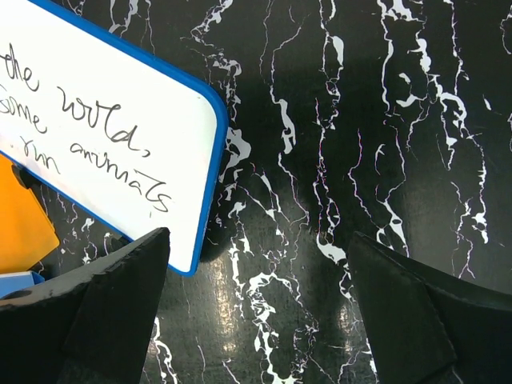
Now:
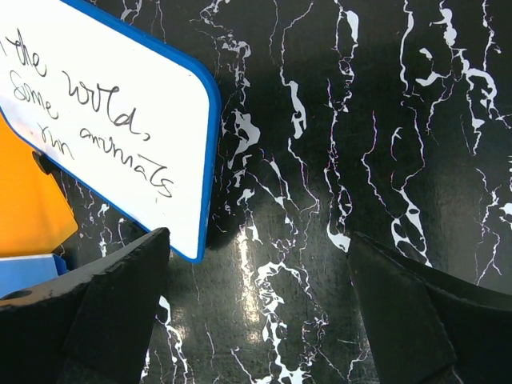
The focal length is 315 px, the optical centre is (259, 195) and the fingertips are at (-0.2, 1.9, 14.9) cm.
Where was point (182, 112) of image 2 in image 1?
[187, 131]
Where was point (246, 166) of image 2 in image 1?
[237, 179]
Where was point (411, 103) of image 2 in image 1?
[392, 122]
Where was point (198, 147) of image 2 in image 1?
[199, 163]
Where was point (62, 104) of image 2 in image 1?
[53, 119]
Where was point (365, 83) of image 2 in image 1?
[350, 103]
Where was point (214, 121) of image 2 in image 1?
[221, 139]
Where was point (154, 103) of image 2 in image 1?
[155, 120]
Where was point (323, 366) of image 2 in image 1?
[314, 372]
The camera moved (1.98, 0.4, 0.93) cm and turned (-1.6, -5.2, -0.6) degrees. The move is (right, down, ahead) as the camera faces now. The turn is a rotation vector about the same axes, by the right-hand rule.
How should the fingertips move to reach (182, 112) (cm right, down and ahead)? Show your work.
Same point in image 1: (187, 131)
Lens distortion: small
Without the rotation = (187, 131) rotated by (1.6, 5.2, 0.6) degrees = (217, 122)
Disparity in x = 217 - 182 = 35 px
Pixels from centre = 217 - 259 = -42 px
Depth = (focal length * move right - pixels from centre * move ahead) / disparity = (315 * 1.98 - (-42) * 0.93) / 35 = (623.7 - (-39.06)) / 35 = 662.76 / 35 = 18.9 cm
Right of the camera = (x - centre x) * depth / focal length = (182 - 259) * 18.9 / 315 = -4.6 cm
Down from the camera = (y - centre y) * depth / focal length = (112 - 195) * 18.9 / 315 = -5.0 cm
From the fingertips = (right, down, depth) - fingertips = (-4.6, -5.0, 18.9) - (-0.2, 1.9, 14.9) = (-4.4, -6.9, 4.0) cm
Between the fingers? no
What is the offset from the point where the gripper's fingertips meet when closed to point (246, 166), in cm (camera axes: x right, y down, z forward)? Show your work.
Same point in image 1: (237, 179)
Lens distortion: small
Without the rotation = (237, 179) rotated by (1.6, 5.2, 0.6) degrees = (266, 170)
Disparity in x = 266 - 246 = 20 px
Pixels from centre = 266 - 259 = 7 px
Depth = (focal length * move right - pixels from centre * move ahead) / disparity = (315 * 1.98 - 7 * 0.93) / 20 = (623.7 - 6.51) / 20 = 617.19 / 20 = 30.9 cm
Right of the camera = (x - centre x) * depth / focal length = (246 - 259) * 30.9 / 315 = -1.3 cm
Down from the camera = (y - centre y) * depth / focal length = (166 - 195) * 30.9 / 315 = -2.8 cm
From the fingertips = (right, down, depth) - fingertips = (-1.3, -2.8, 30.9) - (-0.2, 1.9, 14.9) = (-1.1, -4.7, 16.0) cm
Between the fingers? no
